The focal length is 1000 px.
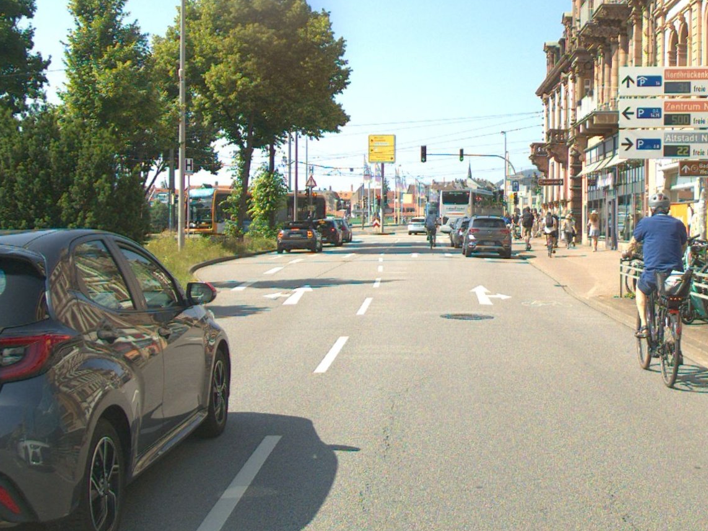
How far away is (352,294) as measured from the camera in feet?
63.6

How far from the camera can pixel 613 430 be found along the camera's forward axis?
23.1 ft

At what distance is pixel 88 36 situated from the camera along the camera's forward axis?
22.9 metres

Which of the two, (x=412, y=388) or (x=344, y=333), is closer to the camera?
(x=412, y=388)

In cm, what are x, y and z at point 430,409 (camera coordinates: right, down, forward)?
(61, 108, 794)

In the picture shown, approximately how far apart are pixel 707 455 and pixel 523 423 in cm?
143

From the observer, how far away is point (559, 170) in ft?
203

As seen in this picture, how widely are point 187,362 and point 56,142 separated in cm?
1084

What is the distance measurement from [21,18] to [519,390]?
45.9 m

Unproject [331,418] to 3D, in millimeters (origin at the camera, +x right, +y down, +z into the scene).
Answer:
(-167, 1081, 7537)

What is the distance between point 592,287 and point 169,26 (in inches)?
1155

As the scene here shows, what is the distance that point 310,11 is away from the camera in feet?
146

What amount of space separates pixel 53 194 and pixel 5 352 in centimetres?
1277

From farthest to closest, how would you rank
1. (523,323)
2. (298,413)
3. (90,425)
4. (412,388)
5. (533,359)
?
(523,323), (533,359), (412,388), (298,413), (90,425)

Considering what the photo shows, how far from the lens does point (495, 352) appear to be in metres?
11.2

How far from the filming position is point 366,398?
824cm

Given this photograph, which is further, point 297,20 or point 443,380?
point 297,20

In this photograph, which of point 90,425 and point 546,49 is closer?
point 90,425

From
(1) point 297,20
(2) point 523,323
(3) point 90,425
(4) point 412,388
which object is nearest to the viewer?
(3) point 90,425

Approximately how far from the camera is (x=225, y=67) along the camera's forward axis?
41.3m

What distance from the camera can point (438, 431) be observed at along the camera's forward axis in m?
7.09

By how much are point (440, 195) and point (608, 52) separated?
29052mm

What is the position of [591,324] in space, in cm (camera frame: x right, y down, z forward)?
(349, 83, 1448)
